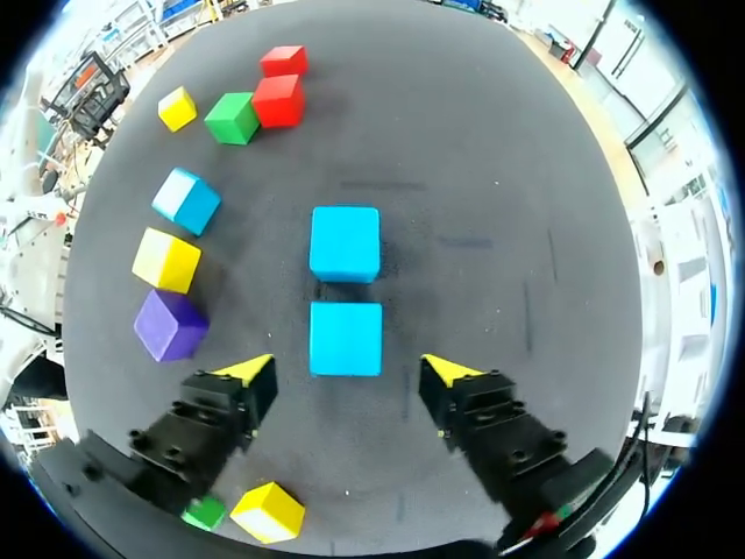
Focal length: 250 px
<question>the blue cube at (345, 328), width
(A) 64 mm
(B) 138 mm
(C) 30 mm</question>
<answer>(C)</answer>
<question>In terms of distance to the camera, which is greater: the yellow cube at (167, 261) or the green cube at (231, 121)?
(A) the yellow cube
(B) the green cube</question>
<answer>(B)</answer>
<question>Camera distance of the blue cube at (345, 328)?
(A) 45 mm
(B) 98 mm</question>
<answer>(B)</answer>
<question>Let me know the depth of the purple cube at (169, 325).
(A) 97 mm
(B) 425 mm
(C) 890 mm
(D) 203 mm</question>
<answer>(A)</answer>
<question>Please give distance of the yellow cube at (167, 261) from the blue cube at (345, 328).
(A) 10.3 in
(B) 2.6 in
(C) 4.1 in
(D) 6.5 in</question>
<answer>(C)</answer>
